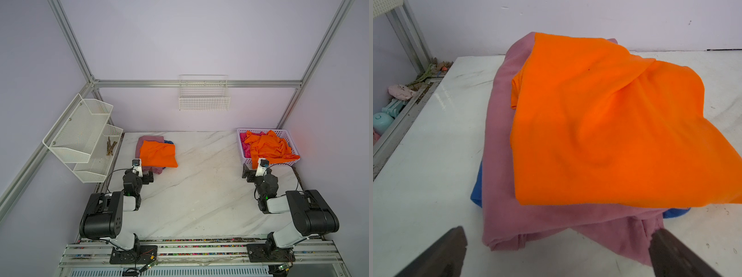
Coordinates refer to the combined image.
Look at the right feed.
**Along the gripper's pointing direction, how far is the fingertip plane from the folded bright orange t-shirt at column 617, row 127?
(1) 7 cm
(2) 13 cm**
(1)

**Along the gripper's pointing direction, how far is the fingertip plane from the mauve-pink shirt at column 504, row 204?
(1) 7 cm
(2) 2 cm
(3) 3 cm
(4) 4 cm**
(4)

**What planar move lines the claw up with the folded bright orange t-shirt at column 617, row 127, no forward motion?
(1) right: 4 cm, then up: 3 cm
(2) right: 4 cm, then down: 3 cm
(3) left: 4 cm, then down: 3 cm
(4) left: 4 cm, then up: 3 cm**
(1)

